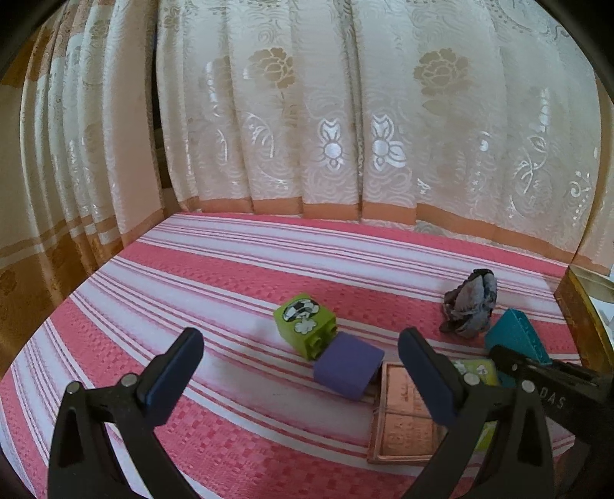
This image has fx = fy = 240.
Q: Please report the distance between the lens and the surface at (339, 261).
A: Close to 28.8 cm.
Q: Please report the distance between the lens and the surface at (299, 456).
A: Close to 11.0 cm.
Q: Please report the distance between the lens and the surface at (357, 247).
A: Close to 31.3 cm.
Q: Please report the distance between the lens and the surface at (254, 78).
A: Close to 27.7 cm.
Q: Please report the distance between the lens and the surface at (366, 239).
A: Close to 33.0 cm.
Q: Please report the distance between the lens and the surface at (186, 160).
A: Close to 39.7 cm.
